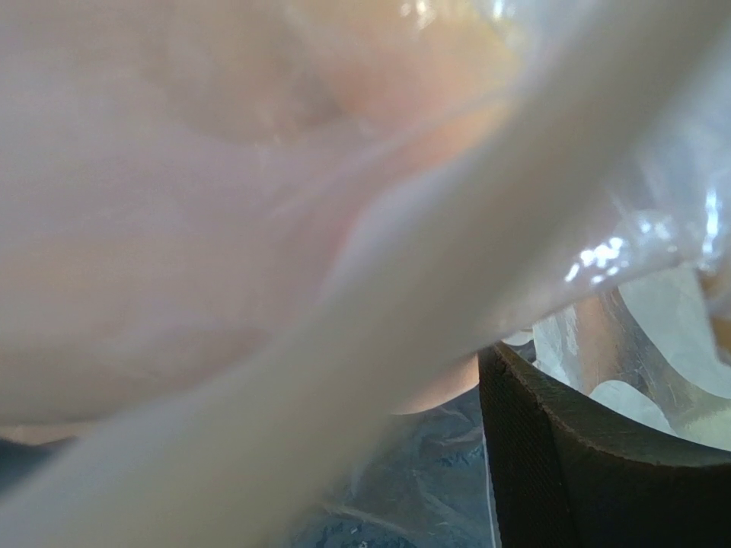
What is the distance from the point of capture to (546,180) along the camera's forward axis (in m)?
0.193

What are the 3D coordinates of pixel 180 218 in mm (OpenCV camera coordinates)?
(-58, -18, 159)

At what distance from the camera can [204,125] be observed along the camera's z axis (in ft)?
0.518

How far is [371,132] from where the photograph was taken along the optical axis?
0.189 meters

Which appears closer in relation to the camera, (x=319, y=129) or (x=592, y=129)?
(x=319, y=129)

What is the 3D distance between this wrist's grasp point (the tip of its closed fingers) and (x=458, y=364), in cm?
3.8

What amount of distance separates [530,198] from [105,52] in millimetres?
148

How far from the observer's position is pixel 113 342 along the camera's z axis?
0.155 metres

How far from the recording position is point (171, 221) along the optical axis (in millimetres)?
158

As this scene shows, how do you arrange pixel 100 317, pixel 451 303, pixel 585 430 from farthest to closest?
1. pixel 451 303
2. pixel 100 317
3. pixel 585 430

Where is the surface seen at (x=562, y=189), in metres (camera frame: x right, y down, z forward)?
(0.079, -0.034, 0.195)

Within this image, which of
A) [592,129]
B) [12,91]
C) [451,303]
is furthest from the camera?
[592,129]

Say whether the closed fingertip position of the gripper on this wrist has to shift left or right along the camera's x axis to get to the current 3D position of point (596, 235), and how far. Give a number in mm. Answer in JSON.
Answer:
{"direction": "right", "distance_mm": 87}

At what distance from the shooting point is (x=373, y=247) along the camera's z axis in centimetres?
18.1

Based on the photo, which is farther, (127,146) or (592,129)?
(592,129)

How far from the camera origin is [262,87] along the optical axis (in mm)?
167

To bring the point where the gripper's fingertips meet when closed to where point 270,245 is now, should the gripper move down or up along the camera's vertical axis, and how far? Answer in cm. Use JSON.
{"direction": "up", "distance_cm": 3.1}

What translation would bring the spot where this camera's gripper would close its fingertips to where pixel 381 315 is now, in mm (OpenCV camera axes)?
(-1, -6, 23)

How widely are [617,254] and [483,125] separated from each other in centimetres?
7.6

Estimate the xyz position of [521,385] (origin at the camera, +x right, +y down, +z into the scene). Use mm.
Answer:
(32, 23, 99)

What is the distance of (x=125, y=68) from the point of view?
141 mm

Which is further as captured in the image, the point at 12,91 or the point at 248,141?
the point at 248,141

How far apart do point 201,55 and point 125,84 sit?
2.5 cm

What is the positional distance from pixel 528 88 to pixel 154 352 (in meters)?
0.173

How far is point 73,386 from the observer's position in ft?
0.492

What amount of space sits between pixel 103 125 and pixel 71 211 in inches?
1.00

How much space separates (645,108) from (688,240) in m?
0.062
